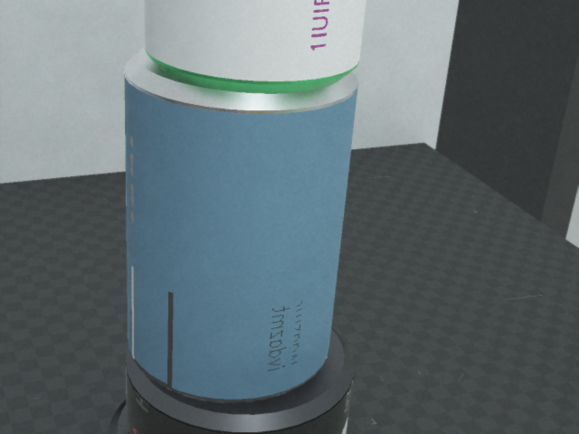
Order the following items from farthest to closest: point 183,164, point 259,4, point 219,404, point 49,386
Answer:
point 49,386 > point 219,404 > point 183,164 > point 259,4

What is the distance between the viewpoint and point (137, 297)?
286 mm

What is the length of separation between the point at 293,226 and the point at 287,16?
0.215 feet

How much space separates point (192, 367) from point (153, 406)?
24mm

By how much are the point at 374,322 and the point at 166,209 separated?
236 mm

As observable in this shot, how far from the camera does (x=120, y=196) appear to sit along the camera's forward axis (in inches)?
23.30

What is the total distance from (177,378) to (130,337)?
0.027 metres

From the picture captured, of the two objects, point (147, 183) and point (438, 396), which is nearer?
point (147, 183)

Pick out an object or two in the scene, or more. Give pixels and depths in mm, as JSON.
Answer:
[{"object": "can", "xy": [232, 231], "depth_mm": 257}]

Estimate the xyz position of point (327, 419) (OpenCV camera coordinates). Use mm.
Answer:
(13, 71, 299)

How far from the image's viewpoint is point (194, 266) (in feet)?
0.867

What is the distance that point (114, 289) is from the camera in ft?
1.583

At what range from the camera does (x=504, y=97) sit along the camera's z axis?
178.7cm

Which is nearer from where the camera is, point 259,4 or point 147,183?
point 259,4

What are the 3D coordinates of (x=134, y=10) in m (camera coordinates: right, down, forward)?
(-0.105, -0.140, 0.582)

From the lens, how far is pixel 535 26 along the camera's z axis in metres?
1.740

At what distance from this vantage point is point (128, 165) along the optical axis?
273mm

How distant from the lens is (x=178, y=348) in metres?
0.279
